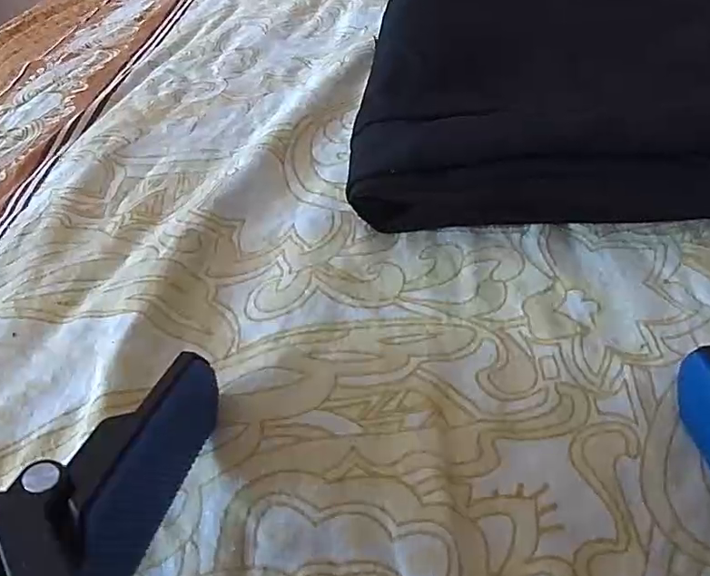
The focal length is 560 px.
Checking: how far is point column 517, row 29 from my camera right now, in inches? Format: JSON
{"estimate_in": 7.6}
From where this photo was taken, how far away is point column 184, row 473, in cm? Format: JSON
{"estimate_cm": 10.0}
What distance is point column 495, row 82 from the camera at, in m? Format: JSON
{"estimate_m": 0.168}
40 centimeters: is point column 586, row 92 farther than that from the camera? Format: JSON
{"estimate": false}
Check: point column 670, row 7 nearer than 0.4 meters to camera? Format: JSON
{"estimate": true}
